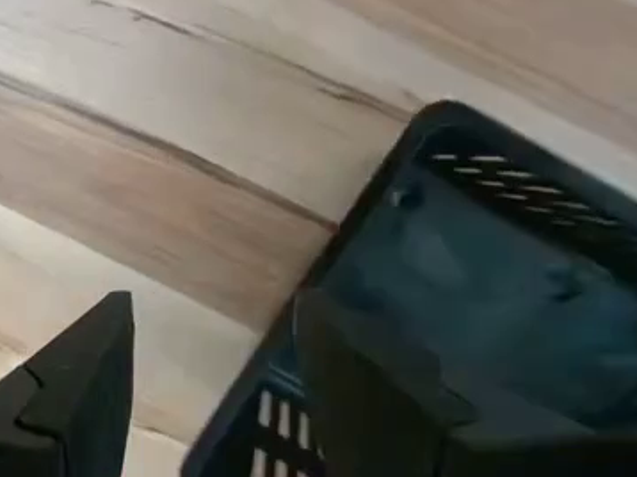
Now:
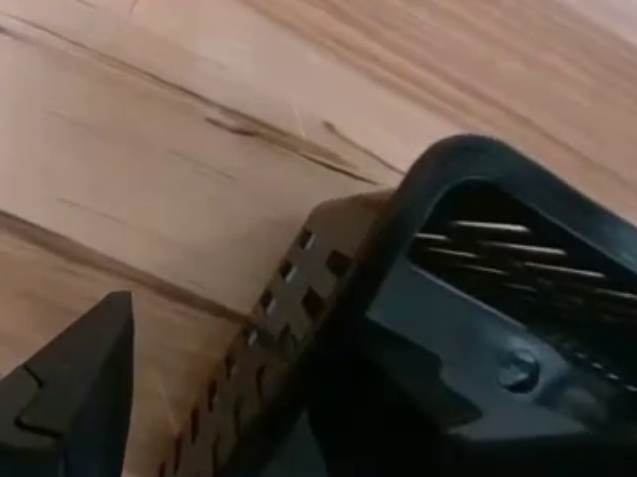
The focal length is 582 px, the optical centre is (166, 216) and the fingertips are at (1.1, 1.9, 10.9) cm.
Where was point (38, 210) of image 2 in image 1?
[200, 147]
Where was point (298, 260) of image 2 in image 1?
[367, 181]
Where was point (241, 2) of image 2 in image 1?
[343, 6]
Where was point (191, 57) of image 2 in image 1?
[308, 46]
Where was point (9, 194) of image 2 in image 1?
[183, 136]
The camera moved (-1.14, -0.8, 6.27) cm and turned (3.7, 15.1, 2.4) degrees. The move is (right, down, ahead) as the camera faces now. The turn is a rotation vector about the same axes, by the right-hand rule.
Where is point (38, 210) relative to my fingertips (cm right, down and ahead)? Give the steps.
Match in image 1: (200, 147)
Lens distortion: small
Corrected for the turn = (200, 147) rotated by (-3.7, -15.1, -2.4) degrees = (43, 186)
Shift in y = 186 - 210 = -24 px
Pixels from centre = 186 - 216 = -30 px
Depth = (focal length * move down - pixels from centre * move ahead) / shift = (582 * (-0.8) - (-30) * 6.27) / (-24) = (-465.6 - (-188.1)) / (-24) = -277.5 / (-24) = 11.6 cm
Right of the camera = (x - centre x) * depth / focal length = (38 - 166) * 11.6 / 582 = -2.6 cm
Down from the camera = (y - centre y) * depth / focal length = (210 - 216) * 11.6 / 582 = -0.1 cm
Offset = (right, down, depth) - fingertips = (-2.6, -0.1, 11.6) - (1.1, 1.9, 10.9) = (-3.7, -2.0, 0.7) cm
Would closing now pinch that exact spot? maybe
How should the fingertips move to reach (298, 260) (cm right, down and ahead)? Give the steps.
Match in image 1: (367, 181)
Lens distortion: small
Corrected for the turn = (367, 181) rotated by (-3.7, -15.1, -2.4) degrees = (205, 215)
Shift in x = 205 - 298 = -93 px
Pixels from centre = 205 - 166 = 39 px
Depth = (focal length * move right - pixels from centre * move ahead) / shift = (582 * (-1.14) - 39 * 6.27) / (-93) = (-663.48 - 244.53) / (-93) = -908.01 / (-93) = 9.8 cm
Right of the camera = (x - centre x) * depth / focal length = (298 - 166) * 9.8 / 582 = 2.2 cm
Down from the camera = (y - centre y) * depth / focal length = (260 - 216) * 9.8 / 582 = 0.7 cm
Offset = (right, down, depth) - fingertips = (2.2, 0.7, 9.8) - (1.1, 1.9, 10.9) = (1.1, -1.2, -1.1) cm
Would closing now pinch that exact spot? maybe
